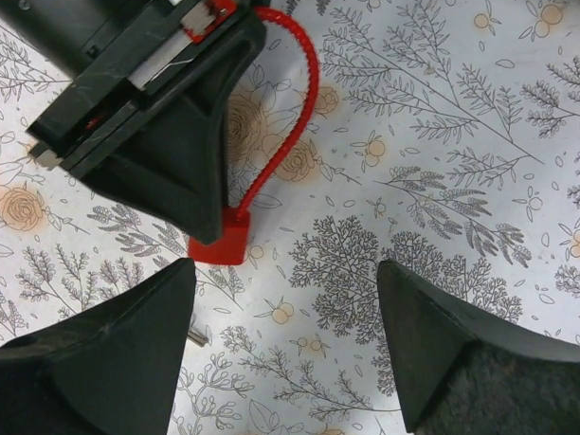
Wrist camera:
**Tell me the distance from the viewpoint to the spot at column 352, row 305. In meters, please. Digits only.**
0.261

**Is the spot at column 108, row 29 nearer the camera than the spot at column 367, row 179, or is it the reverse?**
spot at column 108, row 29

**distance camera the spot at column 405, row 22
In meters, please. Digits only.**
0.243

**The spot at column 352, row 305 and the spot at column 99, row 214: distance? In meters, please. Digits only.**
0.168

**Please tell me the depth of the spot at column 354, row 342 as seen from the camera. In meters, please. Digits only.**
0.264

